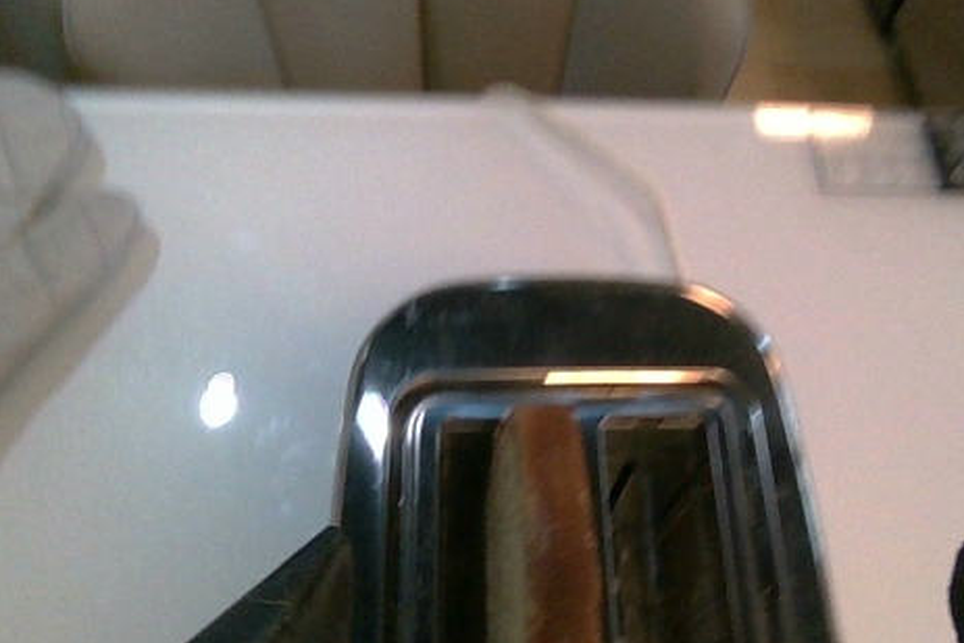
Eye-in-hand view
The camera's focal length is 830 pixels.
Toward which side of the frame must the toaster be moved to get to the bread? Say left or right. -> right
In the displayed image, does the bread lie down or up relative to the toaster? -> down
